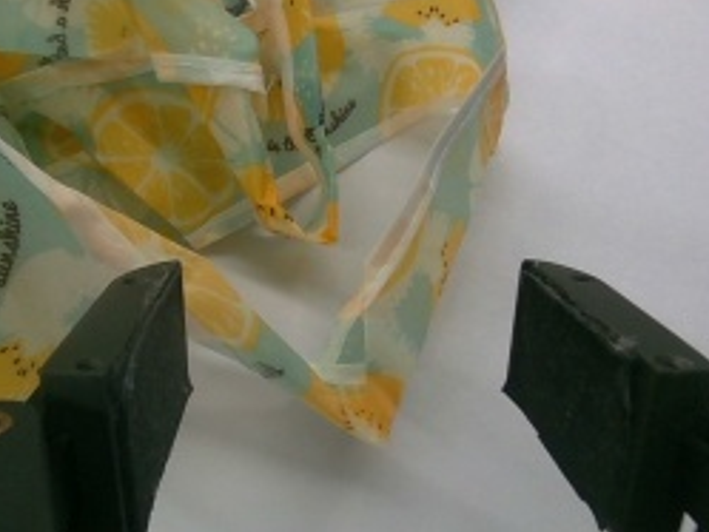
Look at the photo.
1. Tell me how far into the scene pixel column 266, row 120 sits, measured from the camera.
Roughly 7.2 inches.
2. What's the depth to pixel column 365, row 192?
Roughly 8.5 inches.
3. Under 4 inches from the camera, pixel column 112, row 394?
Yes.
4. Pixel column 499, row 482 or pixel column 553, row 436, farther from camera?
Pixel column 499, row 482.
